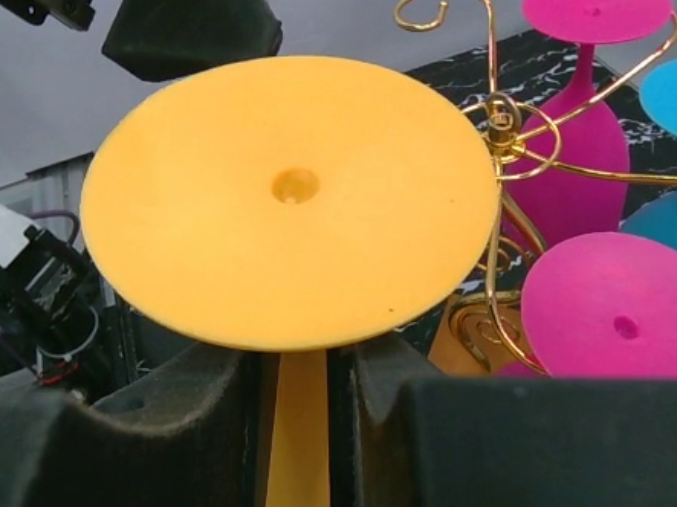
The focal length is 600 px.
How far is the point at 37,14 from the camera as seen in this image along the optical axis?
0.197m

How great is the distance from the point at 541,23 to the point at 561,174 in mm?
98

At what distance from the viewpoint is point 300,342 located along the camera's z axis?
0.293 ft

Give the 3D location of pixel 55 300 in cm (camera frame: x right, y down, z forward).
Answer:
(-25.7, 4.2, 54.8)

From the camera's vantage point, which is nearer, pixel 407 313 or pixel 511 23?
pixel 407 313

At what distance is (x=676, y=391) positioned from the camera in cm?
3.5

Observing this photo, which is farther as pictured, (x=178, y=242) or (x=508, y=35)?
(x=508, y=35)

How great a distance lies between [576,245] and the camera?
229 mm

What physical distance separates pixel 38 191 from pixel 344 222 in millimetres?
818

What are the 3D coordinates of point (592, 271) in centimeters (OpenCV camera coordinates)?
(9.4, 0.6, 22.3)

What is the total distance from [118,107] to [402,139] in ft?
2.528

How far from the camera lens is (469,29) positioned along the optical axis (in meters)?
0.899

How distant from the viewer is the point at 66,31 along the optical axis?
705 mm

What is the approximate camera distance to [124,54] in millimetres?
200

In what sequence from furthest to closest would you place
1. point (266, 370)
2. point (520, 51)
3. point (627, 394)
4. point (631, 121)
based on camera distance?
point (520, 51) → point (631, 121) → point (266, 370) → point (627, 394)

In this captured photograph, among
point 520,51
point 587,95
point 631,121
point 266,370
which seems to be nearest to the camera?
point 266,370

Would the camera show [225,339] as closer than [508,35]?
Yes

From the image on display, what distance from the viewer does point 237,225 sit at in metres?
0.103

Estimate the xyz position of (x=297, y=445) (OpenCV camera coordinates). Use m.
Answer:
(-0.007, 0.035, 0.110)

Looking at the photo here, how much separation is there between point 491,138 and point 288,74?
0.600ft

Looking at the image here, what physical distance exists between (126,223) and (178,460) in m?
0.064

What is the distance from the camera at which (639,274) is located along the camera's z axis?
0.725 ft

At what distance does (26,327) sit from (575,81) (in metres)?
0.499
